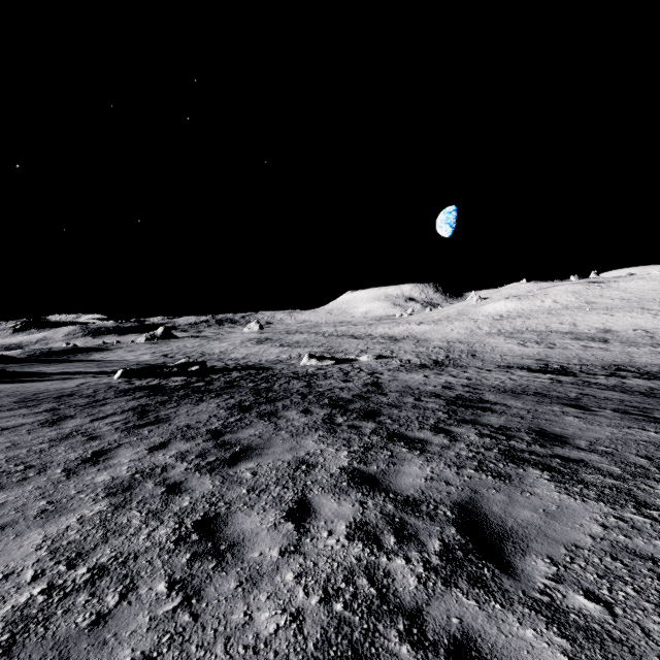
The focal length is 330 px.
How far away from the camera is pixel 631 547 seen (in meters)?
2.91

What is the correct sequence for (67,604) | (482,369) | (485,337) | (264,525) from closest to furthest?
(67,604) < (264,525) < (482,369) < (485,337)

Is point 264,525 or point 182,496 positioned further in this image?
point 182,496

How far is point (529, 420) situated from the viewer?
769cm

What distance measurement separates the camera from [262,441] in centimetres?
677

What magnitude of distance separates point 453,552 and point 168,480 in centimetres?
408

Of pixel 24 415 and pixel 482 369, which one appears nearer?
pixel 24 415

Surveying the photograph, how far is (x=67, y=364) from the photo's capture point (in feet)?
136

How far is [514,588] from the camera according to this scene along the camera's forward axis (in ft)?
8.29

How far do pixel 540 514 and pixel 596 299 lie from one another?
2771 inches

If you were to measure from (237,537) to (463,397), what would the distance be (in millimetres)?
9908

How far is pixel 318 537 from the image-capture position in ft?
11.0

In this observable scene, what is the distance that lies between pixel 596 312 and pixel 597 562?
61.7 meters

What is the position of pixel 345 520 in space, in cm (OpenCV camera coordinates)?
(18, 210, 365)

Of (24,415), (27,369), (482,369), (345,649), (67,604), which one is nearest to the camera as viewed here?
(345,649)

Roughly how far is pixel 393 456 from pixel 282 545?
108 inches

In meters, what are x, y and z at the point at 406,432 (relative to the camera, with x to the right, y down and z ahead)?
(1.63, 2.18, 7.02)

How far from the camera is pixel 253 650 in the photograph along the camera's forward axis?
215cm

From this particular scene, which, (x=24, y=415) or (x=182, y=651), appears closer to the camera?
(x=182, y=651)

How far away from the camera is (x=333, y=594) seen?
258 centimetres

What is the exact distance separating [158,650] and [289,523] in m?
1.63

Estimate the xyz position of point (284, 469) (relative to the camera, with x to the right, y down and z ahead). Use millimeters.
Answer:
(-728, 2216, 5234)

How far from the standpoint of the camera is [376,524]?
352 cm
